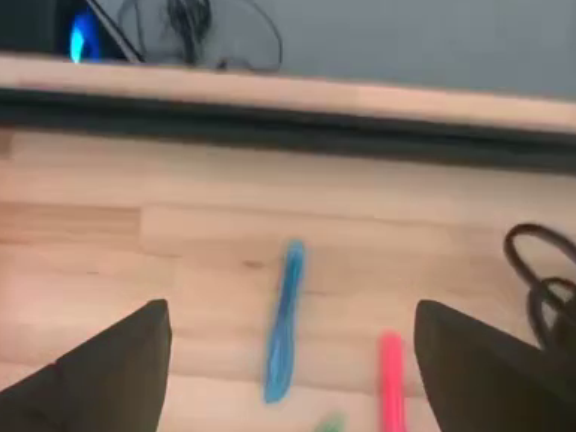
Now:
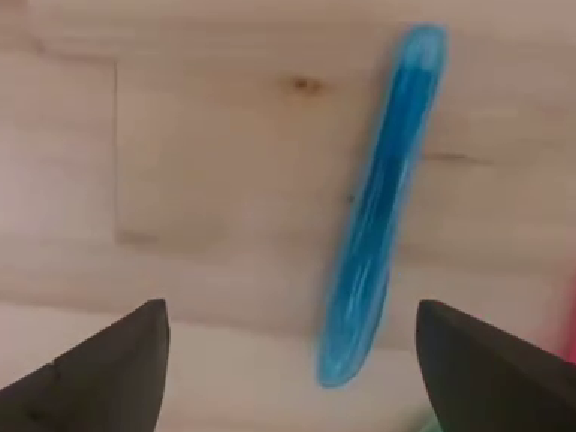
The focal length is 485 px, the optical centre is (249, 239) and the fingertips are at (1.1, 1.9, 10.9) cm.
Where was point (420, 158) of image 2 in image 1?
[302, 292]
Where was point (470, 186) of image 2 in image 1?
[326, 304]
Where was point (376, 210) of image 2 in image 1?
[284, 314]
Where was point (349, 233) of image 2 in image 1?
[273, 326]
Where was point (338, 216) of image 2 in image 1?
[269, 320]
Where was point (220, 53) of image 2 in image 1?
[217, 250]
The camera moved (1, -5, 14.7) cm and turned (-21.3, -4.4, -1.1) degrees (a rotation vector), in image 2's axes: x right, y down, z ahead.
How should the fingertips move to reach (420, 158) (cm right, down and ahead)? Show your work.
In image 1: (302, 292)
Lens distortion: small
With the camera's turn undone = (302, 292) rotated by (21.3, 4.4, 1.1) degrees = (343, 109)
Parallax in x = 343 - 420 = -77 px
Pixels from centre = 343 - 249 = 94 px
Depth = (focal length × move right - pixels from centre × move ahead) / parallax = (485 × 1 - 94 × 14.7) / (-77) = (485 - 1381.8) / (-77) = -896.8 / (-77) = 11.6 cm
Right of the camera = (x - centre x) × depth / focal length = (420 - 249) × 11.6 / 485 = 4.1 cm
Down from the camera = (y - centre y) × depth / focal length = (158 - 239) × 11.6 / 485 = -1.9 cm
From the fingertips = (right, down, depth) - fingertips = (4.1, -1.9, 11.6) - (1.1, 1.9, 10.9) = (3.0, -3.8, 0.7) cm
Between the fingers? no
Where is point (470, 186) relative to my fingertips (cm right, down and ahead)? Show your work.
In image 1: (326, 304)
Lens distortion: small
With the camera's turn undone = (326, 304) rotated by (21.3, 4.4, 1.1) degrees = (368, 123)
Parallax in x = 368 - 470 = -102 px
Pixels from centre = 368 - 249 = 119 px
Depth = (focal length × move right - pixels from centre × move ahead) / parallax = (485 × 1 - 119 × 14.7) / (-102) = (485 - 1749.3) / (-102) = -1264.3 / (-102) = 12.4 cm
Right of the camera = (x - centre x) × depth / focal length = (470 - 249) × 12.4 / 485 = 5.7 cm
Down from the camera = (y - centre y) × depth / focal length = (186 - 239) × 12.4 / 485 = -1.4 cm
From the fingertips = (right, down, depth) - fingertips = (5.7, -1.4, 12.4) - (1.1, 1.9, 10.9) = (4.6, -3.3, 1.5) cm
Between the fingers? no
